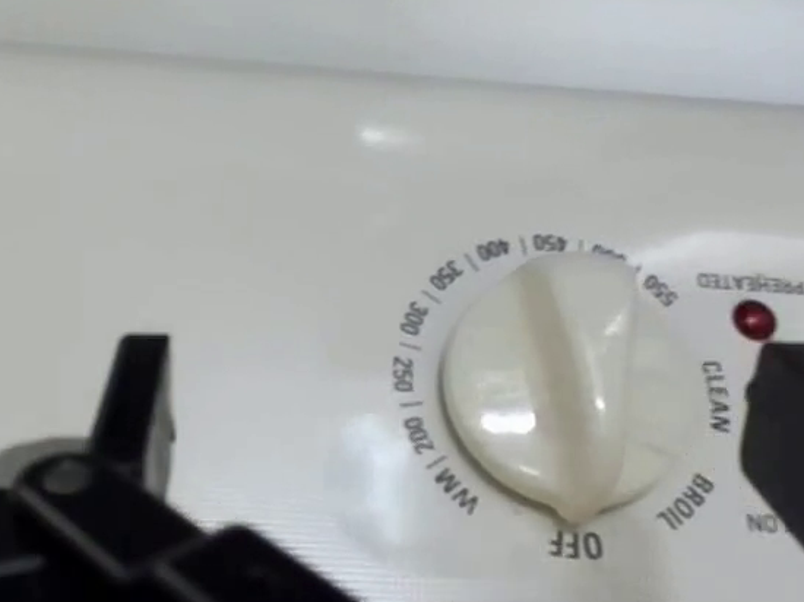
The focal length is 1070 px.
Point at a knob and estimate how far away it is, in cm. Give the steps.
Location: (569, 373)
Edge pixels: (497, 285), (644, 490)
Apparent span = √((644 - 497)² + (490 - 285)²) = 252 px
Physical span ≈ 5.1 cm
Distance = focal length · physical span / apparent span = 1070 · 5.1 / 252 = 21.7 cm
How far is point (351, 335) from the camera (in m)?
0.23
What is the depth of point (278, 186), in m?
0.25
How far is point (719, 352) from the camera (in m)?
0.23
